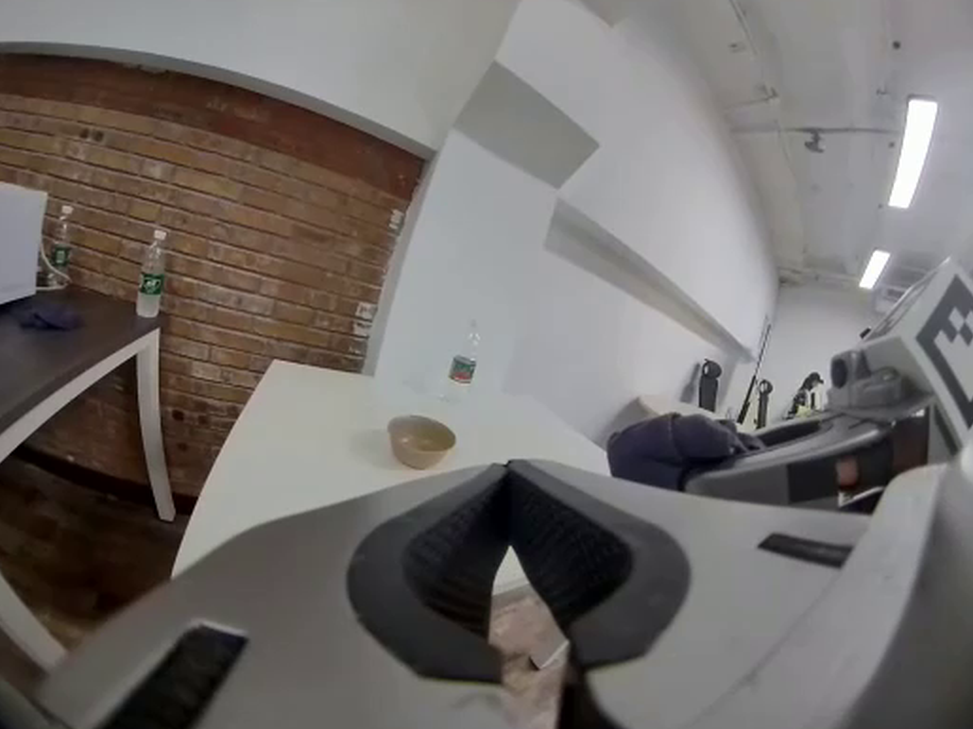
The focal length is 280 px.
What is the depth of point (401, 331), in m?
0.71
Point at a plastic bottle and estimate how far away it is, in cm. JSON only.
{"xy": [463, 365], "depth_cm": 69.2}
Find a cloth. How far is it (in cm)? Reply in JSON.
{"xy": [660, 450], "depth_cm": 11.5}
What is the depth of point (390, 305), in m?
0.69
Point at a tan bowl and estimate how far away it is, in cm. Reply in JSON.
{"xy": [422, 440], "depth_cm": 45.7}
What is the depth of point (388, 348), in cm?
70.3
